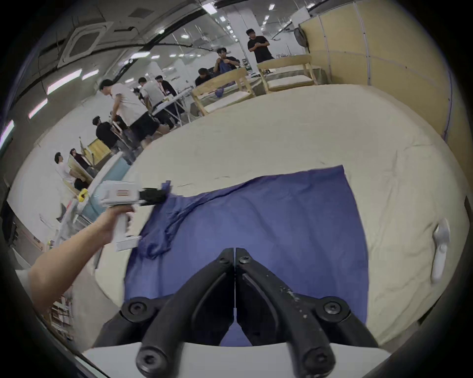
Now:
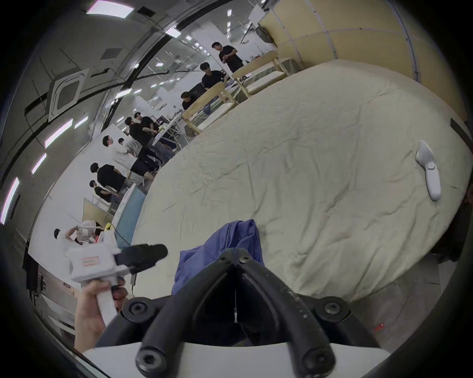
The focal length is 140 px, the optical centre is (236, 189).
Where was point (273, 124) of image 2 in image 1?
[295, 133]
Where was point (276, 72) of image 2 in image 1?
[303, 77]
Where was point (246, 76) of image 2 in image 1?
[270, 71]
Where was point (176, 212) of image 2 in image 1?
hidden
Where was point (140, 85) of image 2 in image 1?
[159, 51]
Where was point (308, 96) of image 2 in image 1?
[340, 114]
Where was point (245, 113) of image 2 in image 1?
[262, 108]
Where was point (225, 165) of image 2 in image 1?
[226, 164]
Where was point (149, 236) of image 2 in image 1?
hidden
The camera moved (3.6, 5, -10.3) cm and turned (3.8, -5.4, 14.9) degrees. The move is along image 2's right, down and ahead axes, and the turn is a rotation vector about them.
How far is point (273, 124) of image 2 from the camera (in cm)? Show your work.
In image 1: (295, 133)
Lens distortion: too large to triangulate
Depth by eye ≈ 50.5 cm
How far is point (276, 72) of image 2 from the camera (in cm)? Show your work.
In image 1: (303, 77)
Lens distortion: too large to triangulate
Depth by eye ≈ 118.8 cm
